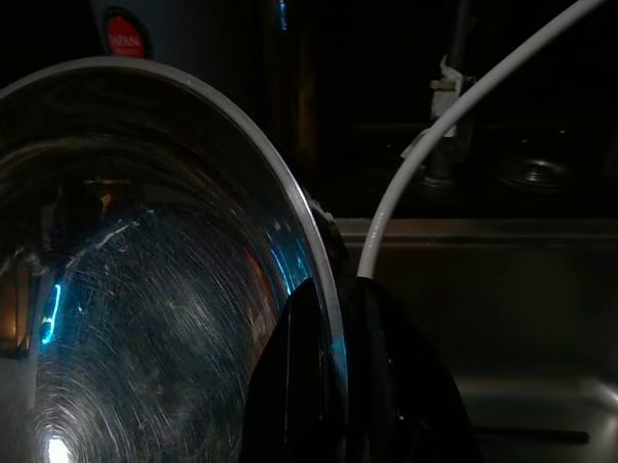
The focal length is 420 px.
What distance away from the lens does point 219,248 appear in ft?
0.428

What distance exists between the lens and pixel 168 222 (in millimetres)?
140

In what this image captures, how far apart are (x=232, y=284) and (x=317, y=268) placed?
53mm

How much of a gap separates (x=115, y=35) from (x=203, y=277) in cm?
24.8

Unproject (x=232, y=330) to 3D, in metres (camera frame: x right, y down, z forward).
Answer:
(-0.024, 0.031, 0.127)

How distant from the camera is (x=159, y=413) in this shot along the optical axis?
13.2 centimetres

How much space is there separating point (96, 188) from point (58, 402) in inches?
3.09

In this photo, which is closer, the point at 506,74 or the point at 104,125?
the point at 104,125

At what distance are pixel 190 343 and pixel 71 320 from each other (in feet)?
0.175

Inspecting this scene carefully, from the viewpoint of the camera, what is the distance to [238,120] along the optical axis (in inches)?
3.51

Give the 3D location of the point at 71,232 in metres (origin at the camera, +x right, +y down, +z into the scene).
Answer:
(-0.089, 0.000, 0.152)

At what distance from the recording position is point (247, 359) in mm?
123

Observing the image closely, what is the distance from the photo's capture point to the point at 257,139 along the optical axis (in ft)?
0.288

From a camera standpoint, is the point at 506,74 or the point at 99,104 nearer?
the point at 99,104

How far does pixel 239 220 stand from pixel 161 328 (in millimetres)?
49

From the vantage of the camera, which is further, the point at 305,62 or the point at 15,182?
the point at 305,62

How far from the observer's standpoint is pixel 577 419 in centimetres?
42.1

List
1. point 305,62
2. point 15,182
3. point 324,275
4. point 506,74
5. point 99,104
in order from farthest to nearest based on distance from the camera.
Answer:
point 305,62 > point 506,74 > point 15,182 > point 99,104 > point 324,275

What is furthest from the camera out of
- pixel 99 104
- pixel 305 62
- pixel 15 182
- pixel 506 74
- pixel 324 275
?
pixel 305 62

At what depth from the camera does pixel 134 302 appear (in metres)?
0.143

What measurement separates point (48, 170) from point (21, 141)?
13mm

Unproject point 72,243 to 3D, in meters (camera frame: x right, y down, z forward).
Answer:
(-0.089, 0.005, 0.152)

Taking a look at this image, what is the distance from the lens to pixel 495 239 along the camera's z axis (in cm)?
39.1
